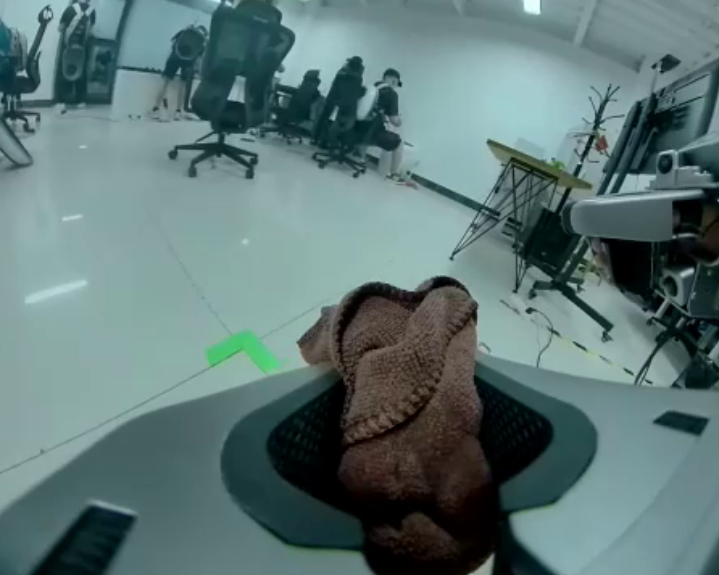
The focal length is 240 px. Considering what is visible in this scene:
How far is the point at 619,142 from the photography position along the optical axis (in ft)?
2.93

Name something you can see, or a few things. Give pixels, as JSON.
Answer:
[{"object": "cloth", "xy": [411, 405]}]

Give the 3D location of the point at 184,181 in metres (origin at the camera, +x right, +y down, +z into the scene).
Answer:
(-1.076, -0.568, 1.249)

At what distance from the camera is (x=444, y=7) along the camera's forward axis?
76.81 inches

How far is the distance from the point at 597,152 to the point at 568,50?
1976mm

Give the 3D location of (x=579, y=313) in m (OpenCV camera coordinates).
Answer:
(1.453, 0.259, 1.266)

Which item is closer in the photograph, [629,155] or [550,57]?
[629,155]

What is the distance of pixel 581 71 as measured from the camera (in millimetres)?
1454

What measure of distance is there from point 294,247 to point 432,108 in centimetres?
320.9

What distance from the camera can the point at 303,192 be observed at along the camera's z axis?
1664mm

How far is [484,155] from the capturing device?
8.757 ft

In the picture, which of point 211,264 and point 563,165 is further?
point 563,165

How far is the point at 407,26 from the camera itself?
7.853 ft

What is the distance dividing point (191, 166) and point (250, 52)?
30.78 inches

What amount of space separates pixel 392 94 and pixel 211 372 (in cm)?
290.1

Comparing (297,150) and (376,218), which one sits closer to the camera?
(376,218)

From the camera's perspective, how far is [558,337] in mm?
1004

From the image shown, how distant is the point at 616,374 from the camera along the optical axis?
82.1cm
